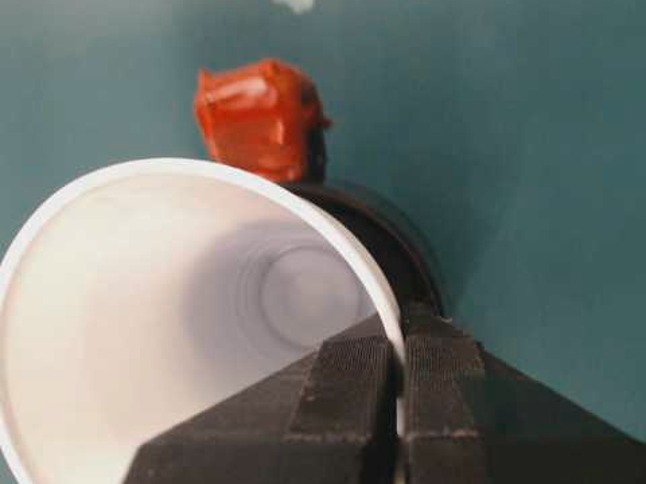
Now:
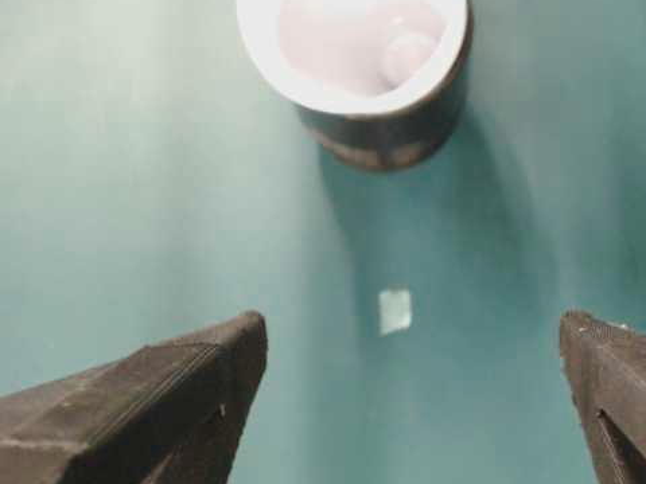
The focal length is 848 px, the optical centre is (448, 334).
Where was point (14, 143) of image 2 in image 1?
out of view
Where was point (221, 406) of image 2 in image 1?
on the gripper
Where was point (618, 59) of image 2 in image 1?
out of view
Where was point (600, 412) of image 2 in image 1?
on the gripper
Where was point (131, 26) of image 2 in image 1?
out of view
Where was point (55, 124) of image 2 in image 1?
out of view
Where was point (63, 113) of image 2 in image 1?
out of view
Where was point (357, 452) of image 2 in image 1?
out of view
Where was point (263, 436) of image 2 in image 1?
out of view
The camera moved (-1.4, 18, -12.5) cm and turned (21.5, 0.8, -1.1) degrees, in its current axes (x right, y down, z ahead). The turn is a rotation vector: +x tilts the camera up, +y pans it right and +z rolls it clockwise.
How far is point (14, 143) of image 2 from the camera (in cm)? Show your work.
In image 1: out of view, so can't triangulate
Depth by eye ≈ 35.7 cm
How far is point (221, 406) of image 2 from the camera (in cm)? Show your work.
In image 1: it moves with the camera, so can't triangulate
Depth by eye ≈ 10.8 cm
